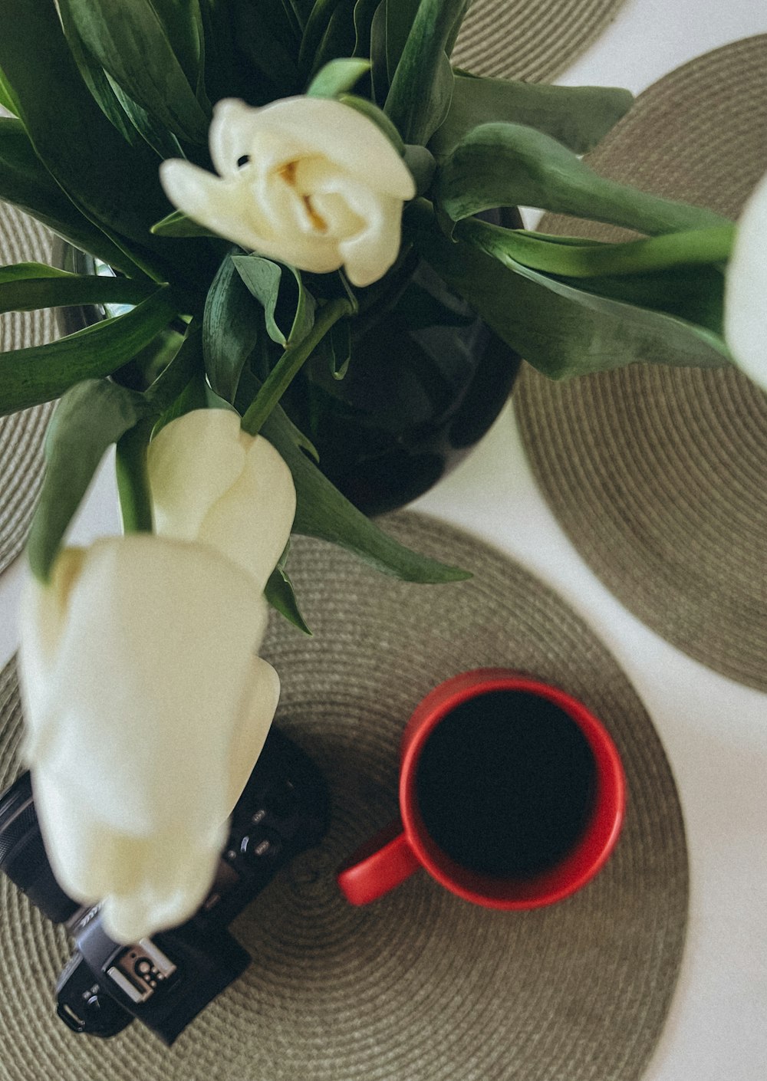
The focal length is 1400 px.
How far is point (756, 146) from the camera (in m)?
0.67
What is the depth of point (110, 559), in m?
0.29
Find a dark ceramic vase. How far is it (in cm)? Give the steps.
Location: (392, 390)
Opposite edges: (64, 329), (502, 406)
Apparent size = sqrt((502 - 64)**2 + (406 - 329)**2) = 445 px
True size ~ 14.6 cm
Distance from the camera = focal length * true size / apparent size = 1400 * 14.6 / 445 = 45.9 cm
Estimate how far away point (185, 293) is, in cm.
40.3
